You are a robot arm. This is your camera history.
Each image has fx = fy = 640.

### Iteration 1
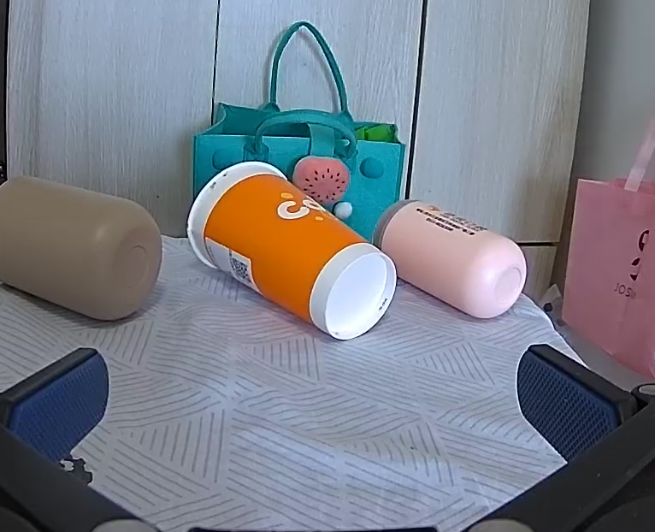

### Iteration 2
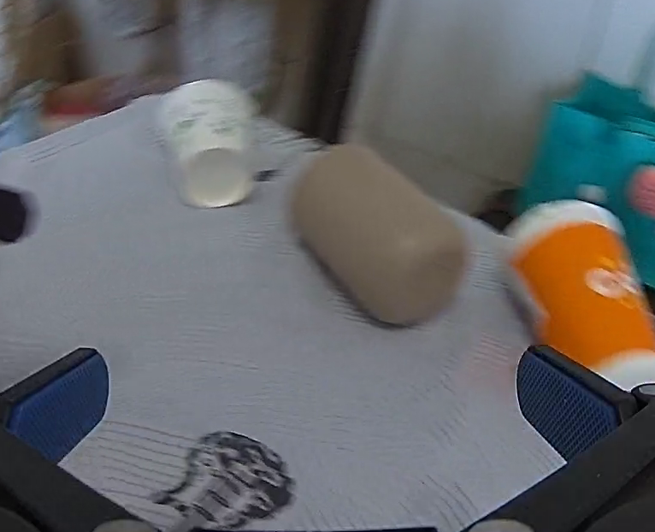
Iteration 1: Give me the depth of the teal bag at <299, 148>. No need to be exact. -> About 34 inches

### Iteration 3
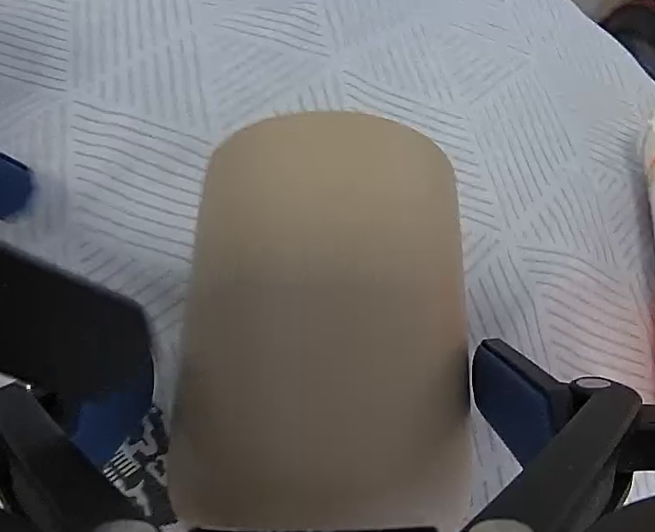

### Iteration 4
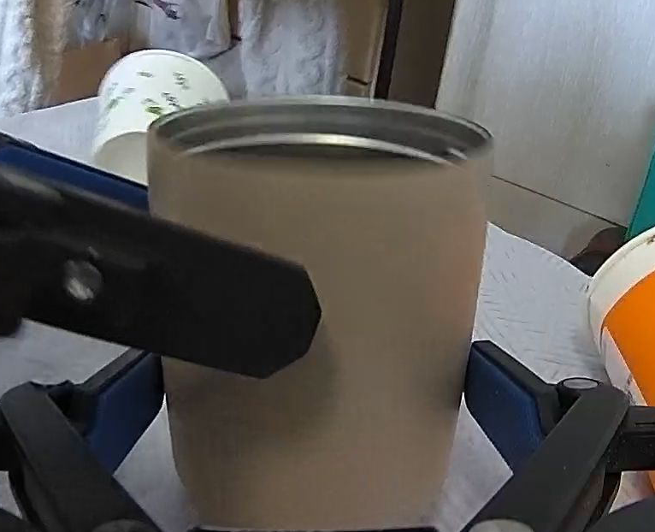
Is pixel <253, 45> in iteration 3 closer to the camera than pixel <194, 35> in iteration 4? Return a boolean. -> True
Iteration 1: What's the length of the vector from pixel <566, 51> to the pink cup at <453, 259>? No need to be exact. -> About 35 inches
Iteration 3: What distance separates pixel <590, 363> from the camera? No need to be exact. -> About 9 inches
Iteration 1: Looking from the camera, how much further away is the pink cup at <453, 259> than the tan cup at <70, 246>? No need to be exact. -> About 3 inches
